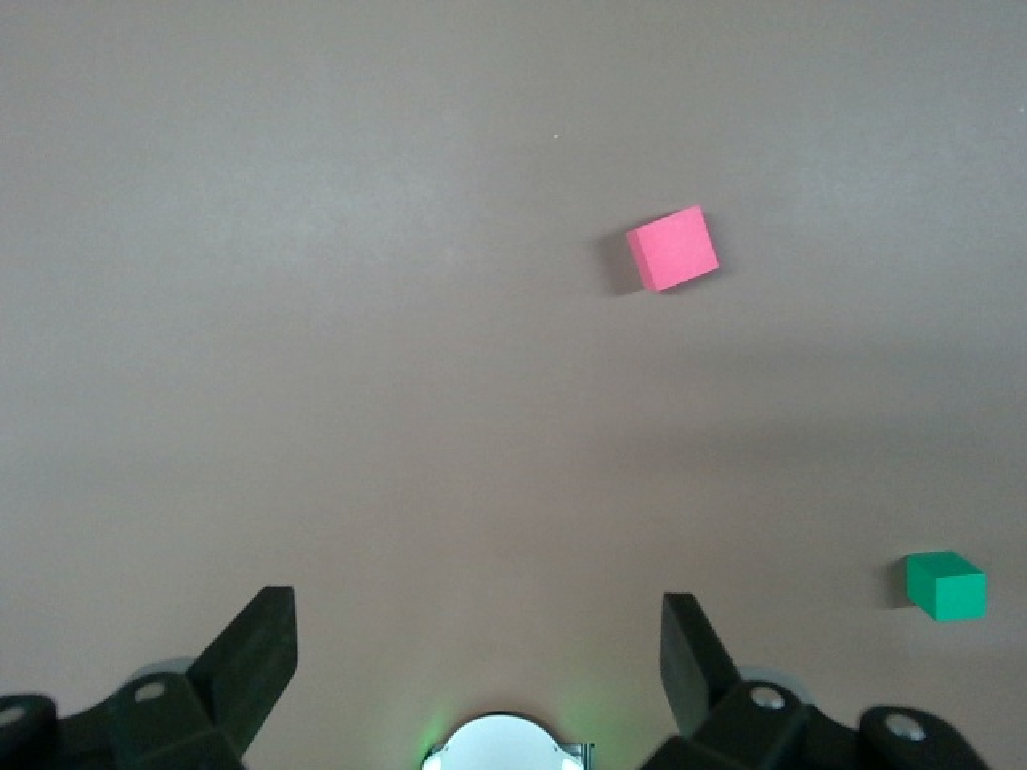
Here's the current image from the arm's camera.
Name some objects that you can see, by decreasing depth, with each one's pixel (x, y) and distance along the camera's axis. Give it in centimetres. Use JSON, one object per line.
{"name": "green cube", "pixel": [945, 586], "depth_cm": 62.0}
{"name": "pink cube", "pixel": [677, 247], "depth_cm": 55.4}

